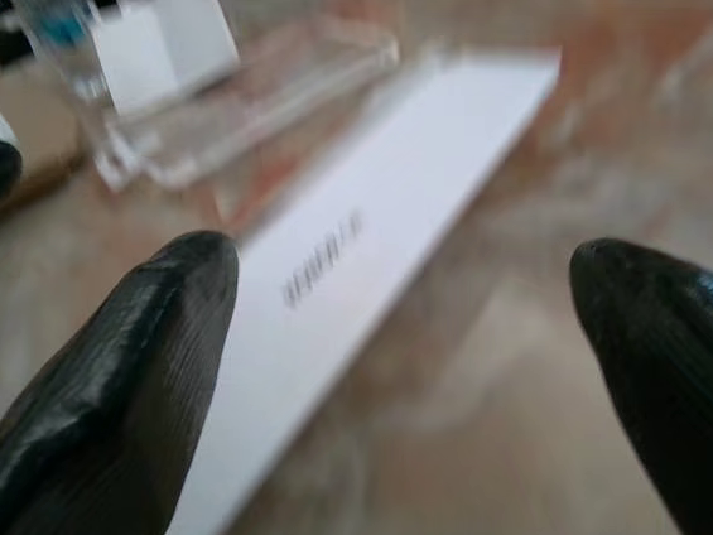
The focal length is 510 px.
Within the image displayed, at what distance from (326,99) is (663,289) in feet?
0.970

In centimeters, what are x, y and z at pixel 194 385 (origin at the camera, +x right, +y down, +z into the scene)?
(-2.4, 1.7, 7.5)

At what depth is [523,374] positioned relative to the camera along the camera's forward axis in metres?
0.157

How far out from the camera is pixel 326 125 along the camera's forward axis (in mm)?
310

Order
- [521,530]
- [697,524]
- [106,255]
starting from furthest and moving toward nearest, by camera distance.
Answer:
[106,255]
[521,530]
[697,524]

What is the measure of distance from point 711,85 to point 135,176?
32.5 cm

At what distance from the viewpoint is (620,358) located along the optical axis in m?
0.084

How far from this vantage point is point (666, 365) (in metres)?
0.072

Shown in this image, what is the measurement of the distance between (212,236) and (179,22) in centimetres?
35.0

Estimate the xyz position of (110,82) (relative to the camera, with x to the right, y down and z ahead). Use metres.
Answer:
(-0.184, -0.139, 0.371)

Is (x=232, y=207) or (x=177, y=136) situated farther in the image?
(x=177, y=136)

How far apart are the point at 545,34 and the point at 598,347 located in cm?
29.5

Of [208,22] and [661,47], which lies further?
[208,22]

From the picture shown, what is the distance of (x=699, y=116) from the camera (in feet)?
0.736

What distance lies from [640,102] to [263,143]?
0.208 m

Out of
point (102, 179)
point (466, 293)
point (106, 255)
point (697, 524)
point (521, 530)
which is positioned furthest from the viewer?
point (102, 179)

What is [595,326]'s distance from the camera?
0.302 ft

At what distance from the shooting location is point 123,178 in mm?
331

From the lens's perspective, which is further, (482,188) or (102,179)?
(102,179)

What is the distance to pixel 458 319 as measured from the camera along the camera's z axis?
17.8cm

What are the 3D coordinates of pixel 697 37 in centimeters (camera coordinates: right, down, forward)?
(18.2, -12.3, 27.2)

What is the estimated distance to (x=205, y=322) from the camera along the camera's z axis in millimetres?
79

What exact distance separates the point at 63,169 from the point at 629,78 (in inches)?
13.98
